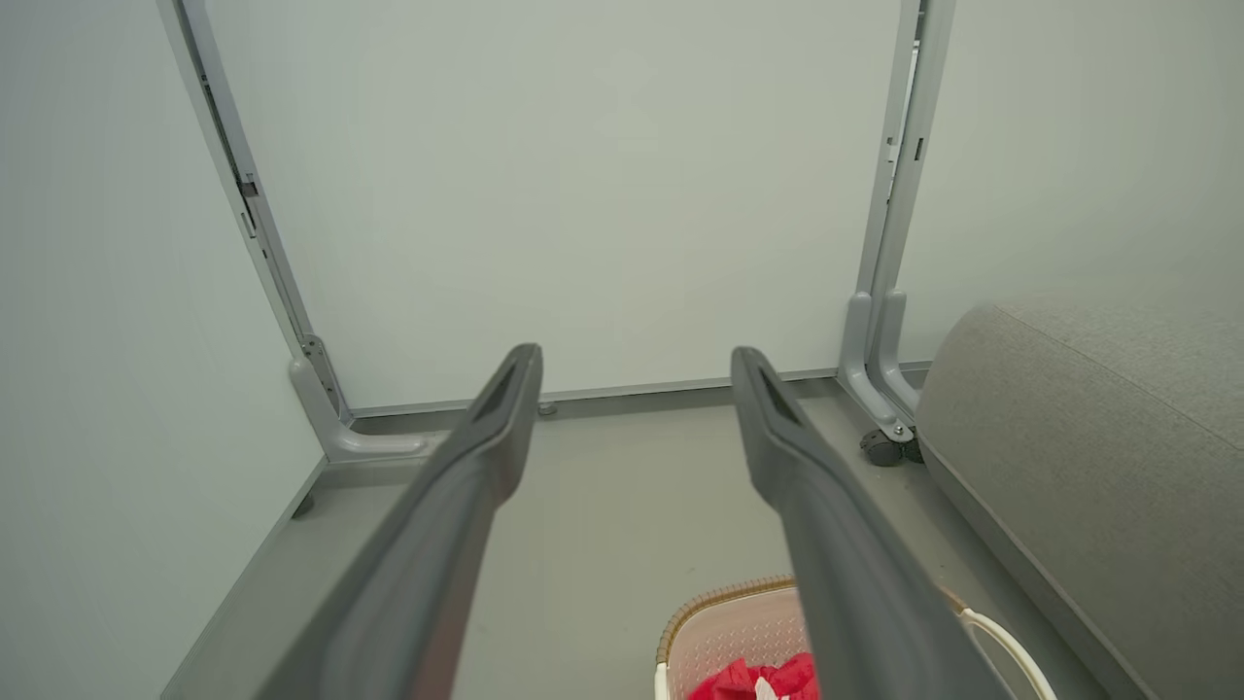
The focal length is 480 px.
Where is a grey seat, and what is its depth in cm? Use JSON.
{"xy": [1082, 411], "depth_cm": 44.7}
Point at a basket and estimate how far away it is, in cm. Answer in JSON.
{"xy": [741, 620], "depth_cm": 46.5}
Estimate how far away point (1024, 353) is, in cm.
52.3
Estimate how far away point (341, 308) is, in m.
0.783
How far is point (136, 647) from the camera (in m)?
0.422
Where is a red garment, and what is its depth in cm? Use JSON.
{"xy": [736, 674], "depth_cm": 41.9}
